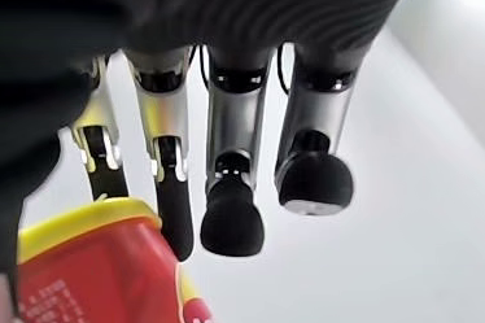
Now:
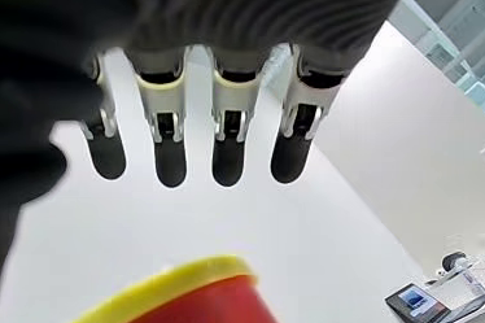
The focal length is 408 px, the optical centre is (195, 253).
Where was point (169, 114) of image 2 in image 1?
on the gripper
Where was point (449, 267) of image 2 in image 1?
out of view
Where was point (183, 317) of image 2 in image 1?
moved
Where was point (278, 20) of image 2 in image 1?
on the gripper
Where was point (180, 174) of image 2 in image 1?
moved
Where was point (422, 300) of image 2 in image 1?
out of view
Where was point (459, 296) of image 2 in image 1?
out of view
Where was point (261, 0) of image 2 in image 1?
on the gripper
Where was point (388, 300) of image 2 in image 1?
out of view
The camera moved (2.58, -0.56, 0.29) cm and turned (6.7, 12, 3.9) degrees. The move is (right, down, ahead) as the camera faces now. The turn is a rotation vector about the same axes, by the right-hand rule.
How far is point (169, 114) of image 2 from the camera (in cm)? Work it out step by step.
In image 1: it moves with the camera, so can't triangulate
Depth by eye ≈ 15.2 cm
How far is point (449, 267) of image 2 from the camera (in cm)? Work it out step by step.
In image 1: out of view, so can't triangulate
Depth by eye ≈ 186.7 cm
